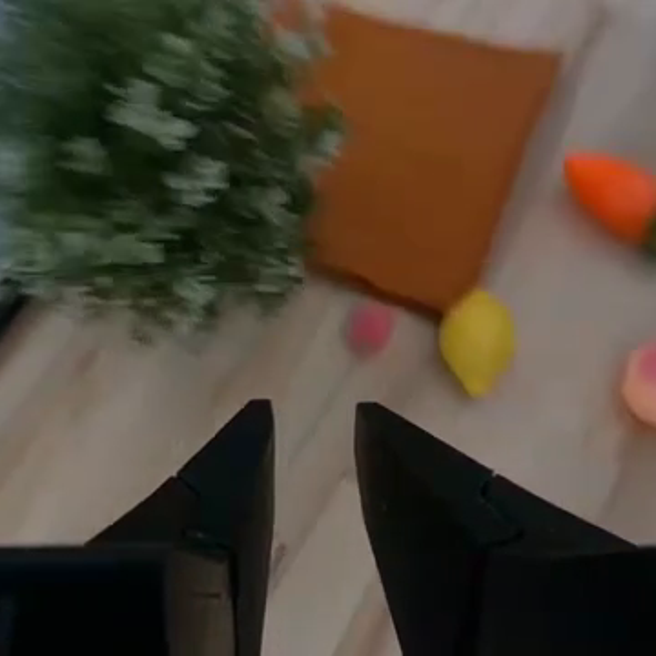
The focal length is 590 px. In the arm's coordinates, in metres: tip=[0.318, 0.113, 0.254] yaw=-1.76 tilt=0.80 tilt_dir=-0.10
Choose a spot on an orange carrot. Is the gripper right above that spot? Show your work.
Orange carrot: pixel (620, 197)
Spot straight below the gripper: (325, 561)
Gap right in the picture ≈ 0.197 m
Gap up in the picture ≈ 0.211 m
Picture right, in the arm's axes = (cos(yaw), sin(yaw)) = (cos(-1.76), sin(-1.76)) = (-0.188, -0.982)
Picture up, in the arm's axes = (-sin(yaw), cos(yaw)) = (0.982, -0.188)
Move = gap right * picture right + gap up * picture up = 0.197 * (-0.188, -0.982) + 0.211 * (0.982, -0.188) = (0.170, -0.233) m
New position = tip + move = (0.318, 0.113) + (0.170, -0.233) = (0.488, -0.120) m
Distance to move = sqrt(0.170^2 + (-0.233)^2) = 0.288 m
Lined up (within 0.02 m)? 0.288 >= 0.02, so no
